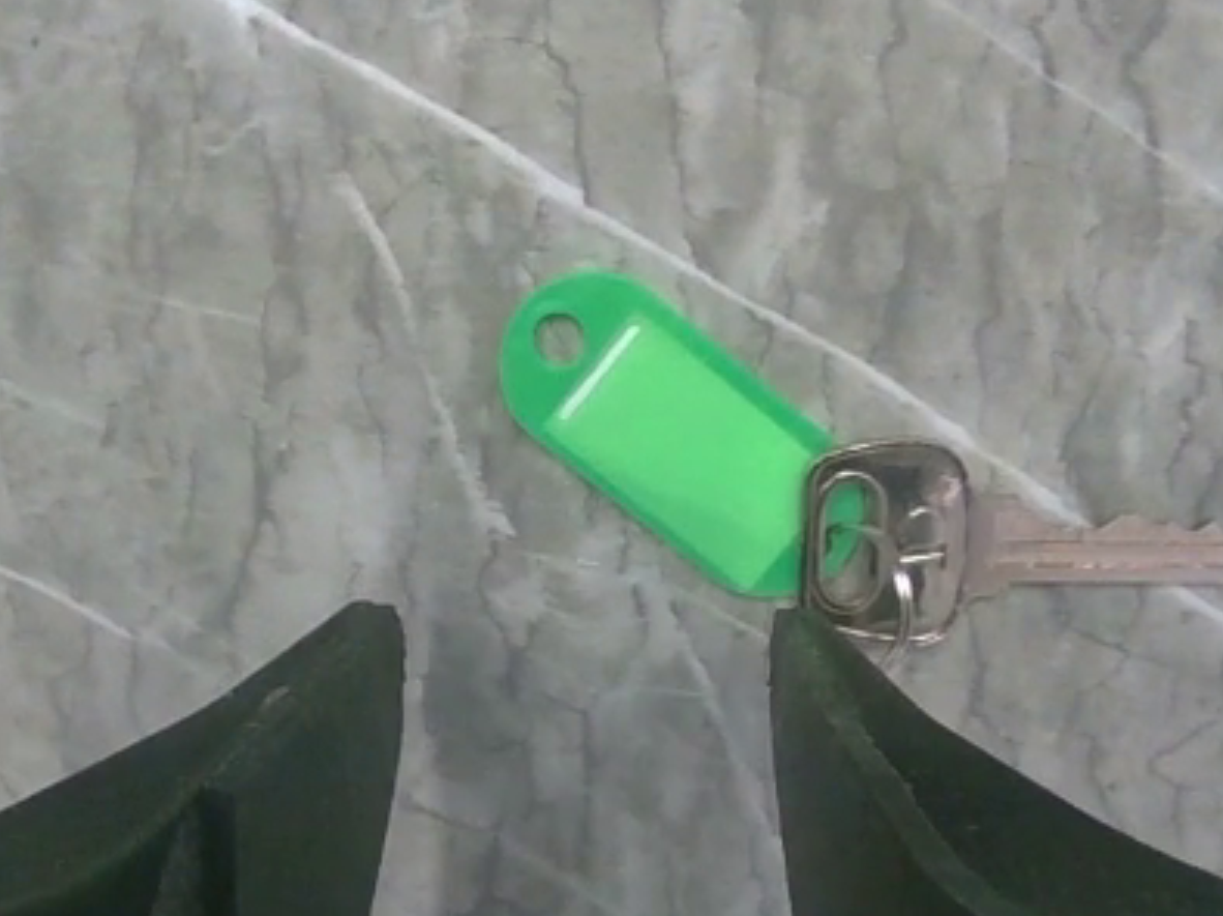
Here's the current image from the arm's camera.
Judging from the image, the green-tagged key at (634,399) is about 4.2 centimeters long.
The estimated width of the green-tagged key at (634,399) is 2.2 centimeters.
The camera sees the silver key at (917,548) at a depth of 16.2 centimeters.
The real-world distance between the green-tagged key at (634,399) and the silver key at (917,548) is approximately 3.9 centimeters.
